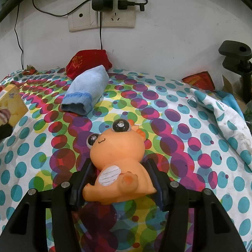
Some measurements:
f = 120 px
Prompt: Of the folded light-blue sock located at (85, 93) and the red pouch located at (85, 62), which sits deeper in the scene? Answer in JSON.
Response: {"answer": "red pouch"}

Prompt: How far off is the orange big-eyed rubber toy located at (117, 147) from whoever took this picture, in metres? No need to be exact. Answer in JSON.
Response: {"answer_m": 0.09}

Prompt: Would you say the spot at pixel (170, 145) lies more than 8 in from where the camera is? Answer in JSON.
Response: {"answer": false}

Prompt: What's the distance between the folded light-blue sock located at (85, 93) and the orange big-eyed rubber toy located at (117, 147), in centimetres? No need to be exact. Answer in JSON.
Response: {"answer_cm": 10}

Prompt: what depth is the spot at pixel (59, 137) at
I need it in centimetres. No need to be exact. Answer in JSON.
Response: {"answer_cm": 14}

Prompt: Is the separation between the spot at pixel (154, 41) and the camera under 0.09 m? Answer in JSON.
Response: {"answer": false}

